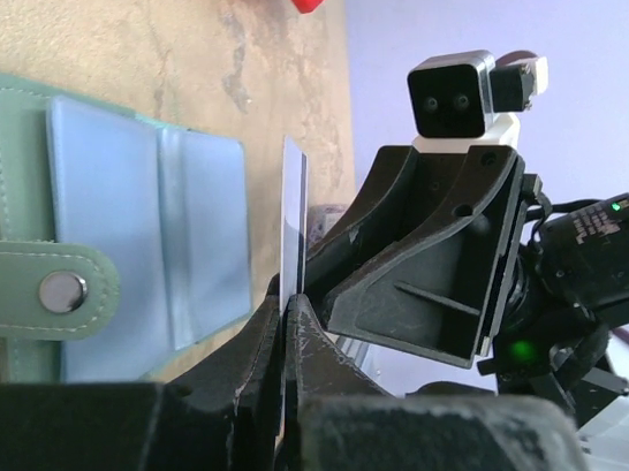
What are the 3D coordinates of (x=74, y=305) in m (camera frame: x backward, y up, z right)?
(-0.101, -0.016, -0.055)

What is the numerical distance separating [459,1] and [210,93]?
0.461 meters

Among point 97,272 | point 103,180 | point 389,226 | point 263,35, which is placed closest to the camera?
point 97,272

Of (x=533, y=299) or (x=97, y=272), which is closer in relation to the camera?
(x=97, y=272)

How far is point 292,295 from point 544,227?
18.7 centimetres

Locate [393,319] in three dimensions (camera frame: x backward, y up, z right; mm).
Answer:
(-174, -32, 30)

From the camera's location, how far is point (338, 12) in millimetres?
534

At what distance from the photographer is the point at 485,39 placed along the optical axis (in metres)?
0.565

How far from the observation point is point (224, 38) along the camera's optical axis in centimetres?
25.3

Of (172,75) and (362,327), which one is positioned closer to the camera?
(362,327)

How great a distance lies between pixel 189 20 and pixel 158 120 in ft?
0.205

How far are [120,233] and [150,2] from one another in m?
0.105

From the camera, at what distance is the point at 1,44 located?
124 mm

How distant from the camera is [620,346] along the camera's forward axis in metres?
0.319

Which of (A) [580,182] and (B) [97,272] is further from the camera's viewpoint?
(A) [580,182]

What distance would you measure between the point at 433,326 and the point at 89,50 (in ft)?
0.562

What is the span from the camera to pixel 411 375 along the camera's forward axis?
28.26 inches

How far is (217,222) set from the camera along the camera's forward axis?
218mm

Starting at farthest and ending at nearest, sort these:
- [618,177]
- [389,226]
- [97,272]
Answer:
[618,177] → [389,226] → [97,272]

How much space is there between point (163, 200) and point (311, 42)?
0.303 metres

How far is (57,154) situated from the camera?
0.123 metres

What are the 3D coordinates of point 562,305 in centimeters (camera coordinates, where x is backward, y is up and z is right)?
(-27.4, -4.3, 15.2)

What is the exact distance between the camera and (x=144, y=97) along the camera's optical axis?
185 millimetres
